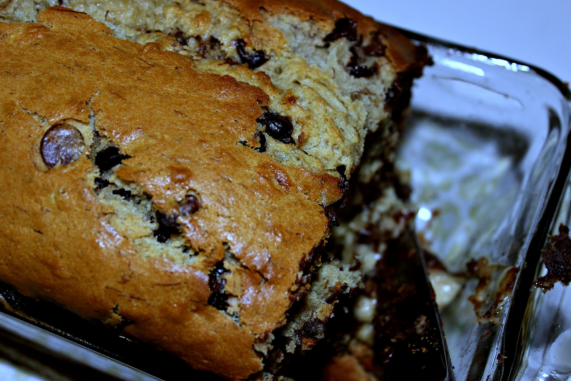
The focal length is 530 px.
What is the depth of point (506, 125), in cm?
22.0
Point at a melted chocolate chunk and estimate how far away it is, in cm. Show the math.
Pixel: (217, 286)
Opposite edges: (217, 262), (218, 309)
Size in the image = √((218 - 217)² + (309 - 262)²) = 47 px
True size ≈ 1.3 cm
Distance = focal length · true size / size in the image = 530 · 1.3 / 47 = 14.7 cm
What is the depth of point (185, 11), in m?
0.176
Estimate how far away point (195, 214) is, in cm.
14.9
